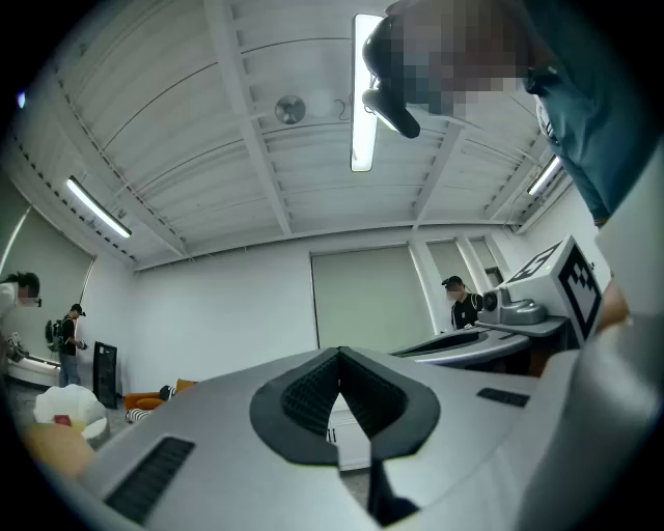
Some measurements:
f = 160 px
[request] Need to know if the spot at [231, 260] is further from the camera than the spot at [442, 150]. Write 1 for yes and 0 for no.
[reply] 1
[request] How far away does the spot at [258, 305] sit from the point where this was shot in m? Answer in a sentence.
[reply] It's roughly 1.6 m from the lens.
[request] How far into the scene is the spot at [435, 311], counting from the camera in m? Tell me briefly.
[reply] Roughly 1.5 m.
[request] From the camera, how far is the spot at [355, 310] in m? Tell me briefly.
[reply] 1.7 m from the camera.
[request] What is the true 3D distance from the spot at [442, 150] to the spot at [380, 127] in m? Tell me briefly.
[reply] Approximately 0.7 m.
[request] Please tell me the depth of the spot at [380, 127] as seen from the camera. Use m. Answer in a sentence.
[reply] The depth is 1.0 m.
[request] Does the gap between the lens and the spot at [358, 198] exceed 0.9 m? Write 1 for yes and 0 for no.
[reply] 1
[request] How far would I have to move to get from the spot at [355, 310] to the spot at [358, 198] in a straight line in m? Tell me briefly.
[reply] Just about 1.3 m.
